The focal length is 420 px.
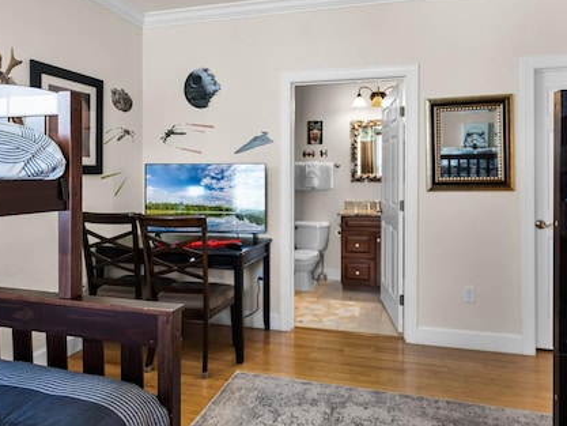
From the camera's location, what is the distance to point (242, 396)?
7.50 ft

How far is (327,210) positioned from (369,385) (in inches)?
109

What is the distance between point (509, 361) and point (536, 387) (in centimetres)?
36

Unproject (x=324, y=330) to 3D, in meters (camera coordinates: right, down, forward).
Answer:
(0.32, 0.92, 3.36)

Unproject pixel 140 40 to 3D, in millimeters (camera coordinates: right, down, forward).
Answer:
(-1204, -1461, 3483)

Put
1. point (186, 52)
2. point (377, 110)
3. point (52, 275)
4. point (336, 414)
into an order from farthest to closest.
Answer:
1. point (377, 110)
2. point (186, 52)
3. point (52, 275)
4. point (336, 414)

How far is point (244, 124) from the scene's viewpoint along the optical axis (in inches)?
131

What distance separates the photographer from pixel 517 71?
2.78m

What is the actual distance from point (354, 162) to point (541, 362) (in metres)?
2.77

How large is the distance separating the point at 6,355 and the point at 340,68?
2819 millimetres

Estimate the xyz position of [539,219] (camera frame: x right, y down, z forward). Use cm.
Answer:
(176, 4, 289)

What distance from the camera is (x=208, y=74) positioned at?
11.1 feet

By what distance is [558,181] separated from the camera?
1208 mm

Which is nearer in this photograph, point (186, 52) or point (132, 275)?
point (132, 275)

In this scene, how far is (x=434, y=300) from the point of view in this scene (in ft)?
9.98

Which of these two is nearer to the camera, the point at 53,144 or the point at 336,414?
the point at 53,144

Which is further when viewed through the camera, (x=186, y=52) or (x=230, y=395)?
(x=186, y=52)

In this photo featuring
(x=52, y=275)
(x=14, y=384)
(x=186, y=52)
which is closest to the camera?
(x=14, y=384)

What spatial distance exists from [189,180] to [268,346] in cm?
140

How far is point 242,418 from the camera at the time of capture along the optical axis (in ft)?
6.81

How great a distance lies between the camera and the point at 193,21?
132 inches

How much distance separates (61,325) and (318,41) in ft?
8.69

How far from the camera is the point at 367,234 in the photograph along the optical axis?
4.49 metres
